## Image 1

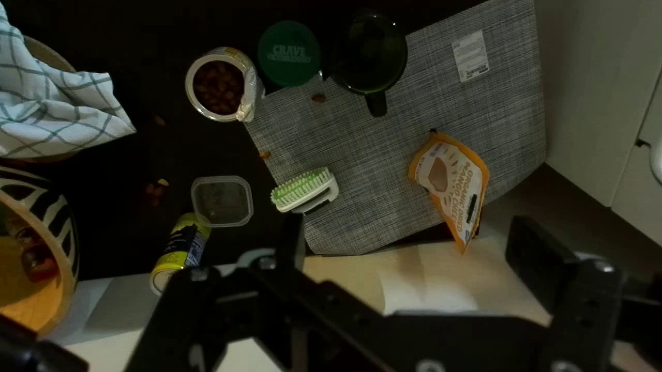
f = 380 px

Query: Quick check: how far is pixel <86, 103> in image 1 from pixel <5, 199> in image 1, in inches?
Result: Somewhere around 6.0 inches.
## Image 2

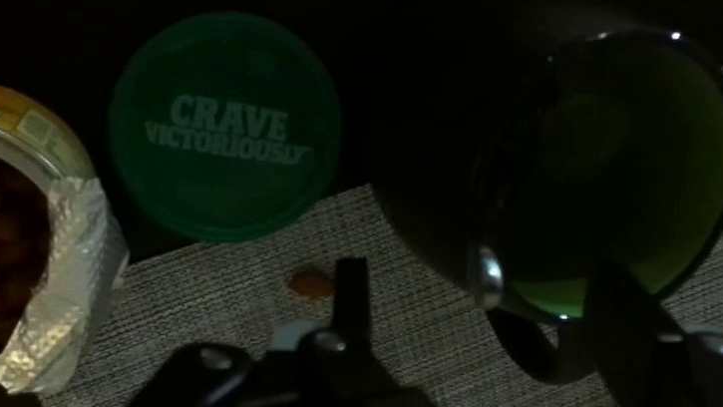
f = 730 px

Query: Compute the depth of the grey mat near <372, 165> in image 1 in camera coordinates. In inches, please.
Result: Maybe 24.1 inches.
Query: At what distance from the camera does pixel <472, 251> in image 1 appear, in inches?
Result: It's 26.3 inches away.
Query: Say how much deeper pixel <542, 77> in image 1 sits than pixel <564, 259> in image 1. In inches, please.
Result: Estimated 17.7 inches.
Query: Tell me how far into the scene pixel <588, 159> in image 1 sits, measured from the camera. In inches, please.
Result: Maybe 22.1 inches.
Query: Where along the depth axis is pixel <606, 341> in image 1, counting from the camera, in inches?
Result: Close to 3.1 inches.
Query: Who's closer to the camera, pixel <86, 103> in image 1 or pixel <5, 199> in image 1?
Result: Pixel <5, 199> in image 1 is nearer the lens.
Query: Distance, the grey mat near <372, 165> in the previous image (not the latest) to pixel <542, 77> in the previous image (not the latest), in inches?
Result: Approximately 11.3 inches.
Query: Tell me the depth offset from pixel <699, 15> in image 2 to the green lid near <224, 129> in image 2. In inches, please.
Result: Looks like -2.1 inches.
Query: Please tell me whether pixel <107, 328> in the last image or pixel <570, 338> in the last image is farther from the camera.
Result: It's pixel <107, 328> in the last image.
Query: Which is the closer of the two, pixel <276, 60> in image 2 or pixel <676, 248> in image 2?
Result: It's pixel <676, 248> in image 2.
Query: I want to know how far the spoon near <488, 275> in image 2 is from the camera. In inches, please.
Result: 5.8 inches or so.
